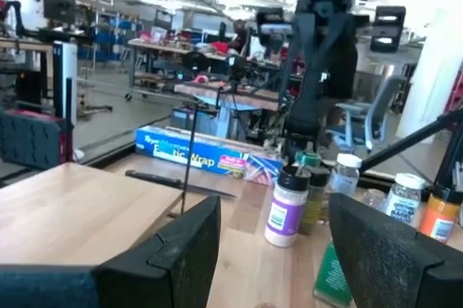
<question>need to line the fingers up with the purple label, which way, left or right?</question>
<answer>Right!</answer>
<question>In its own camera frame, must the tool tip rise or drop to point straight at the purple label?</question>
<answer>Direction: down.</answer>
<question>How far must the end effector move forward until its tips are level with the purple label, in cm? Round it.</question>
<answer>27 cm ahead.</answer>
